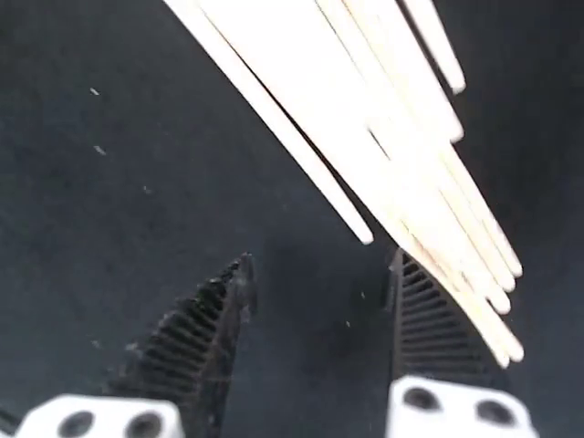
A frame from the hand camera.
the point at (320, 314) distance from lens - 149 millimetres
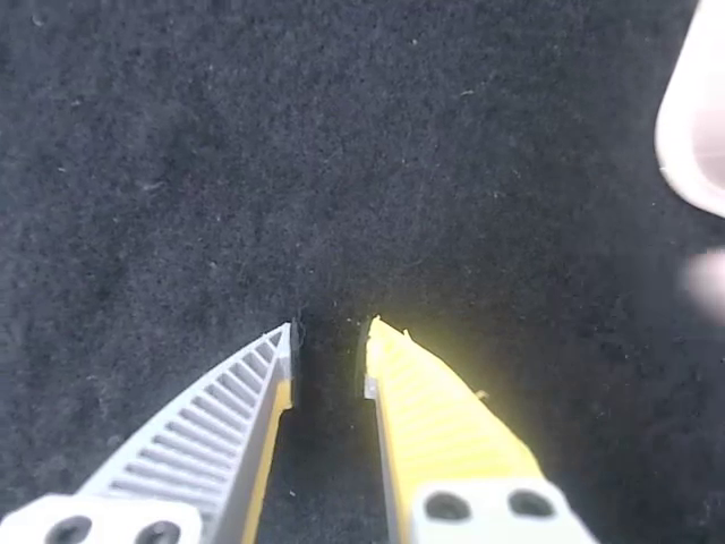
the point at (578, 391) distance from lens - 131 millimetres
